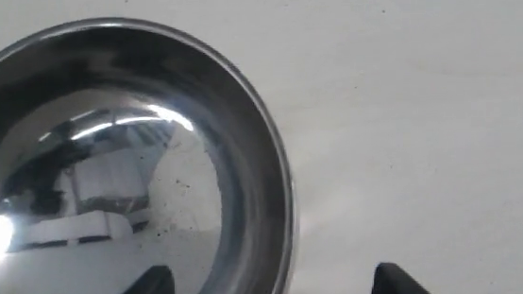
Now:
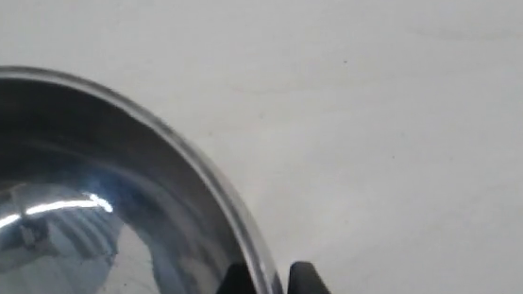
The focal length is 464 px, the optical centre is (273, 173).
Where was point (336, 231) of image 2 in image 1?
[345, 221]
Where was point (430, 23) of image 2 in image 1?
[427, 59]
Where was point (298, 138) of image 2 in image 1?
[318, 146]
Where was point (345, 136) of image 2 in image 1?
[355, 147]
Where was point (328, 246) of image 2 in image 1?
[339, 233]
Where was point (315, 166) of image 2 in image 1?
[331, 170]
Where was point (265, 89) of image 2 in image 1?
[293, 106]
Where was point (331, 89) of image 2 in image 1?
[346, 108]
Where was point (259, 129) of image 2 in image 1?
[286, 137]
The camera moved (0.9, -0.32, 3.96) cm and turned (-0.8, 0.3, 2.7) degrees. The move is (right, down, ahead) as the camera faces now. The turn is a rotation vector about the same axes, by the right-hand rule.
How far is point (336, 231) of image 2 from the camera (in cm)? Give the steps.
Same point in image 1: (345, 221)
Lens distortion: small
Corrected for the turn = (345, 221) rotated by (0.8, -0.3, -2.7) degrees = (344, 211)
Disparity in y = 211 − 231 = -20 px
Pixels from centre = 211 − 173 = 38 px
Depth = (focal length × move down − pixels from centre × move ahead) ÷ disparity = (464 × (-0.32) − 38 × 3.96) ÷ (-20) = (-148.48 − 150.48) ÷ (-20) = -298.96 ÷ (-20) = 14.9 cm
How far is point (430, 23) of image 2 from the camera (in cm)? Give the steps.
Same point in image 1: (427, 59)
Lens distortion: small
Corrected for the turn = (427, 59) rotated by (0.8, -0.3, -2.7) degrees = (419, 45)
Disparity in y = 45 − 23 = 22 px
Pixels from centre = 45 − 173 = -128 px
Depth = (focal length × move down − pixels from centre × move ahead) ÷ disparity = (464 × (-0.32) − (-128) × 3.96) ÷ 22 = (-148.48 − (-506.88)) ÷ 22 = 358.4 ÷ 22 = 16.3 cm
